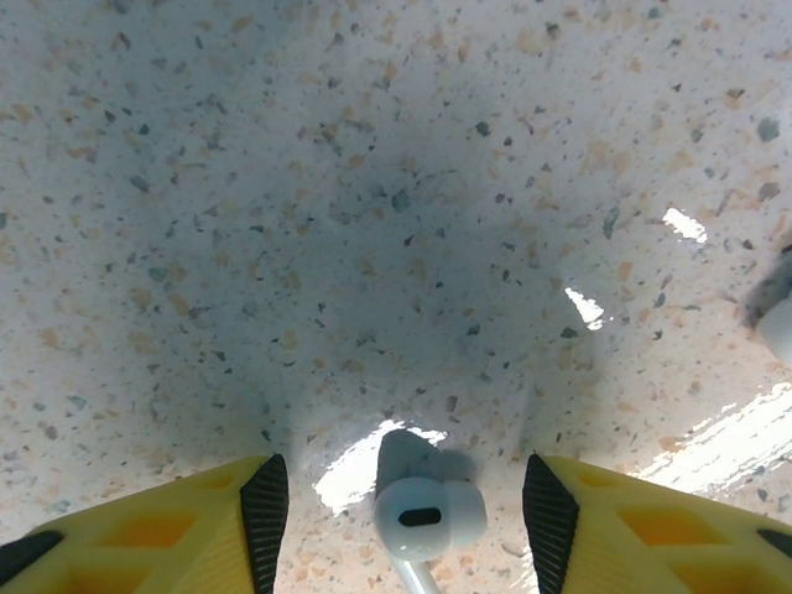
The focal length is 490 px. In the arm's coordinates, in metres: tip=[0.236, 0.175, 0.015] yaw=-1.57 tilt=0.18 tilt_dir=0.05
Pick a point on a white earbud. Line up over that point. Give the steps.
White earbud: at (425, 516)
Going straight down, the gripper lands at: (404, 481)
Gap right in the image ≈ 0.004 m
Gap up in the image ≈ -0.004 m
Image right, in the arm's axes = (cos(yaw), sin(yaw)) = (cos(-1.57), sin(-1.57)) = (0.001, -1.000)
Image up, in the arm's axes = (-sin(yaw), cos(yaw)) = (1.000, 0.001)
Move = gap right * image right + gap up * image up = 0.004 * (0.001, -1.000) + (-0.004) * (1.000, 0.001) = (-0.004, -0.004) m
Target = tip + move = (0.236, 0.175) + (-0.004, -0.004) = (0.232, 0.171) m
Length of the move = sqrt((-0.004)^2 + (-0.004)^2) = 0.006 m
Lined up before moving (within 0.02 m)? 0.006 < 0.02, so yes
